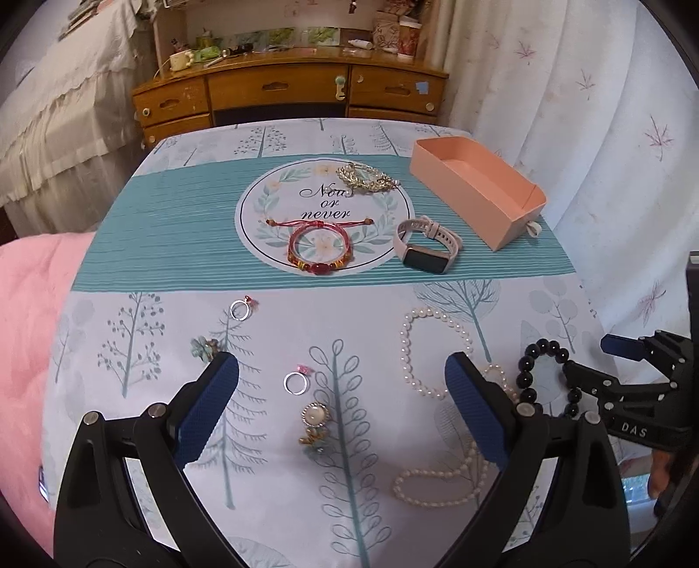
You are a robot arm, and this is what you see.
Locate the pearl-faced brooch and estimate the distance from the camera (centimetres).
x=316, y=426, 16cm
Give me the depth of the spot at x=276, y=364. Round it. Tell me briefly.
19cm or so.
